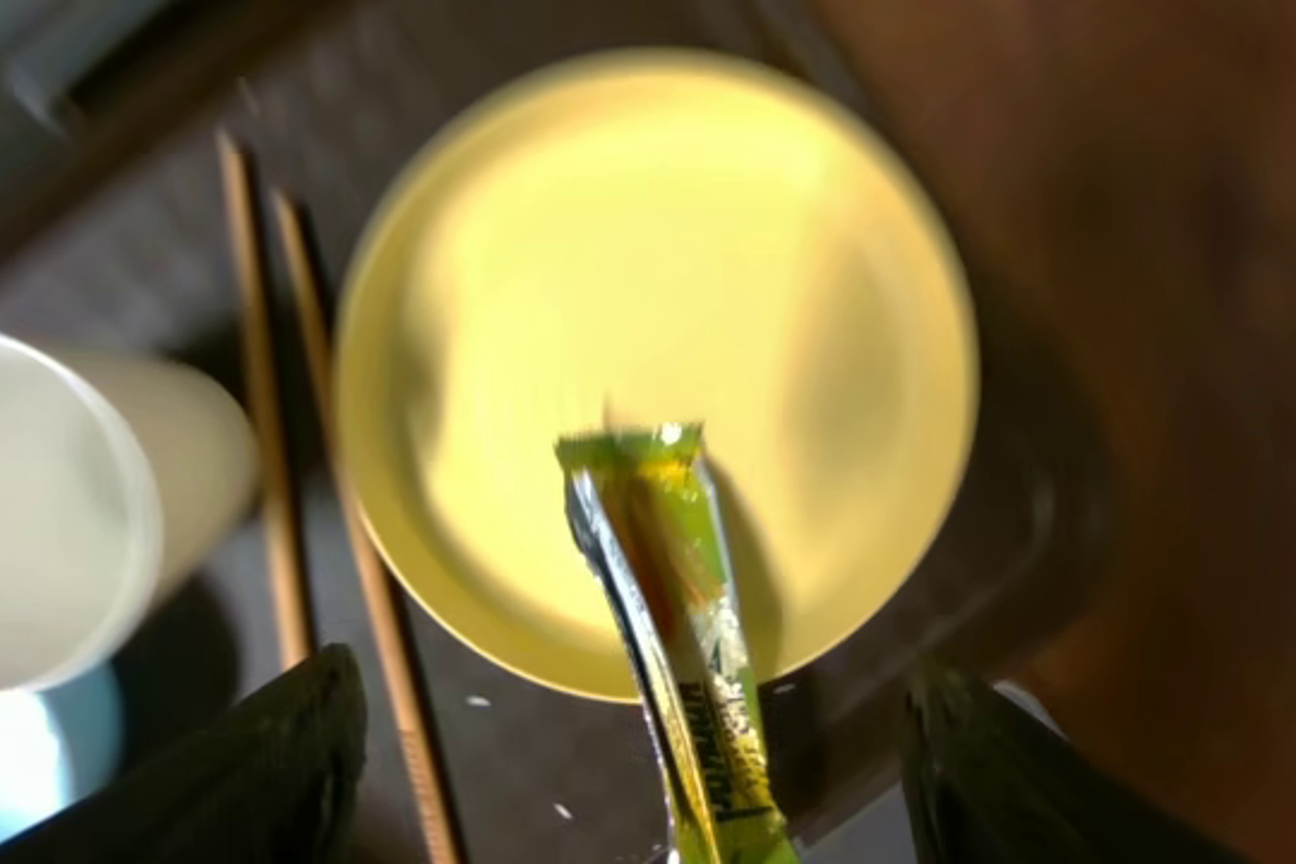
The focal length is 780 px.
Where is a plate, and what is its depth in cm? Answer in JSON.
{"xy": [658, 253], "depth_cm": 23.9}
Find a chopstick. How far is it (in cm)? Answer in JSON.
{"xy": [397, 663], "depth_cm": 24.8}
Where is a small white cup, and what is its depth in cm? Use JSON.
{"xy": [61, 466], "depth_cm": 22.0}
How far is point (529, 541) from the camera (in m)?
0.247
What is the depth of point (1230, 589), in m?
0.271
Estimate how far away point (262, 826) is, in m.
0.072
